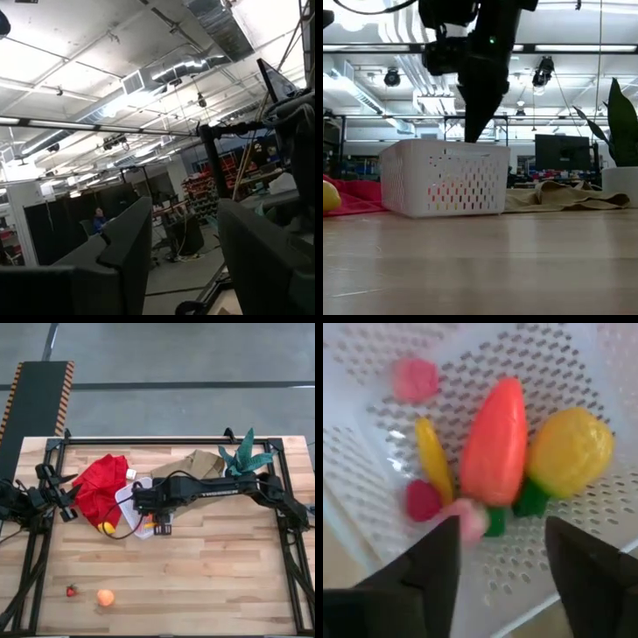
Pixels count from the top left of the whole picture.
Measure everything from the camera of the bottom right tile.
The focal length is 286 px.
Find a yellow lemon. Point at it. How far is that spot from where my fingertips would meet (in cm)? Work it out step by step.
Where the fingertips would meet: at (511, 528), depth ≈ 10.9 cm
Yellow lemon: at (571, 453), depth ≈ 16.3 cm
Ahead = object depth - fingertip depth = 16.3 - 10.9 = 5.4 cm
Right of the fingertips ≈ 4.0 cm
Down from the fingertips ≈ -3.4 cm
Total distance = sqrt(ahead^2 + right^2 + down^2) = sqrt(5.4^2 + 4.0^2 + (-3.4)^2) = 7.5 cm
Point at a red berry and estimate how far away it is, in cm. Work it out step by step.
Location: (422, 498)
Edges: (424, 480), (424, 521)
Span in the image = 521 - 480 = 41 px
True span ≈ 2.5 cm
Distance from the camera = focal length * true span / span in the image = 286 * 2.5 / 41 = 17.4 cm
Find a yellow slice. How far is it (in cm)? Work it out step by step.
Location: (434, 459)
Edges: (418, 418), (448, 503)
Span in the image = sqrt((448 - 418)^2 + (503 - 418)^2) = 90 px
True span ≈ 5.7 cm
Distance from the camera = focal length * true span / span in the image = 286 * 5.7 / 90 = 18.1 cm
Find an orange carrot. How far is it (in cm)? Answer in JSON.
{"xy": [494, 445], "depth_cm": 16.2}
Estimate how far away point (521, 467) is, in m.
0.168
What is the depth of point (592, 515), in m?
0.163
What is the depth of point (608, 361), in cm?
19.8
